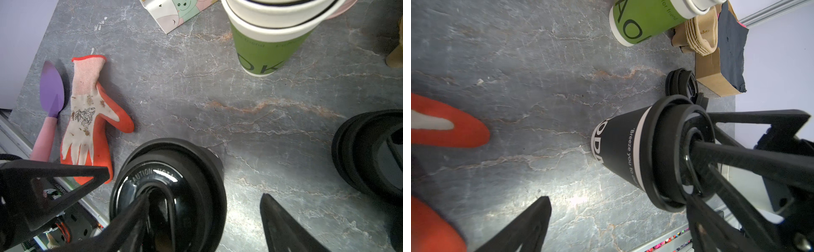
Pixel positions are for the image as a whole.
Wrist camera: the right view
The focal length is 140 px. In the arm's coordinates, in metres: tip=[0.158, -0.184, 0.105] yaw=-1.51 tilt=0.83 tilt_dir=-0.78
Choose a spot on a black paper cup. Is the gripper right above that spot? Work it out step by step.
Black paper cup: at (618, 150)
Going straight down, the gripper lands at: (564, 172)
Gap right in the picture ≈ 0.015 m
Gap up in the picture ≈ 0.031 m
Picture right, in the arm's axes = (cos(yaw), sin(yaw)) = (cos(-1.51), sin(-1.51)) = (0.061, -0.998)
Picture up, in the arm's axes = (-sin(yaw), cos(yaw)) = (0.998, 0.061)
Move = gap right · picture right + gap up · picture up = 0.015 · (0.061, -0.998) + 0.031 · (0.998, 0.061) = (0.032, -0.013) m
Goal = tip + move = (0.158, -0.184) + (0.032, -0.013) = (0.190, -0.197) m
Distance to move = √(0.032² + (-0.013)²) = 0.035 m
Lined up (within 0.02 m)? 0.035 ≥ 0.02, so no
